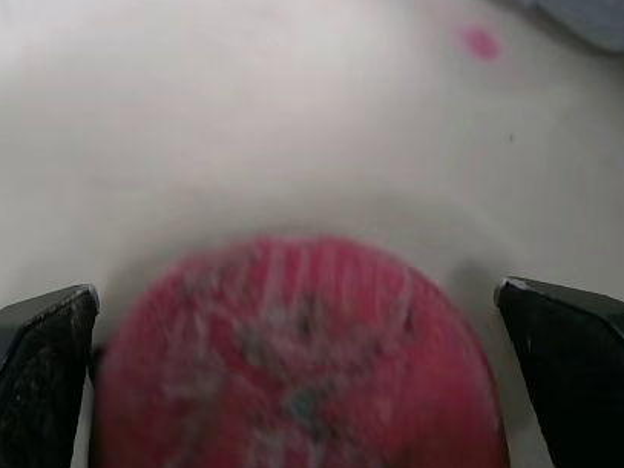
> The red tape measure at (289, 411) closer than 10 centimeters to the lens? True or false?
True.
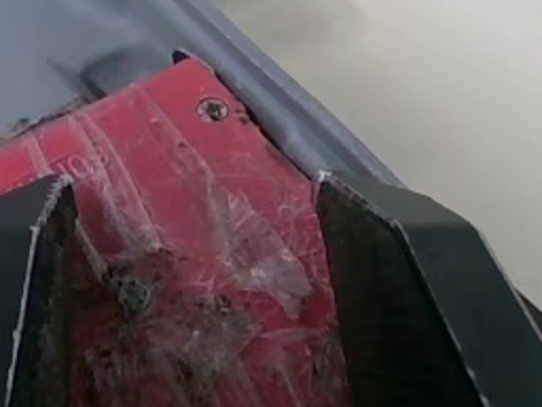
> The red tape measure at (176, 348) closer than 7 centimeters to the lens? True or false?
False.
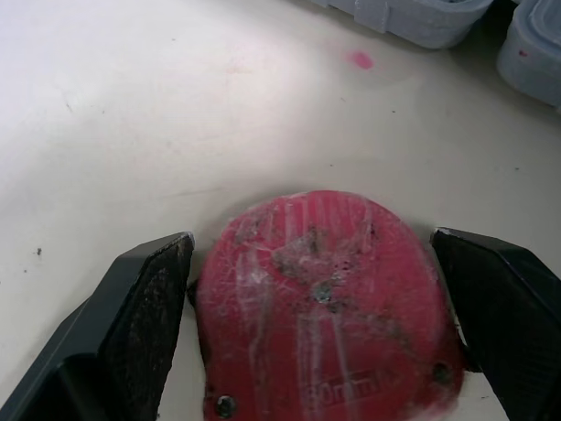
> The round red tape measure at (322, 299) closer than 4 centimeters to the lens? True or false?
False.
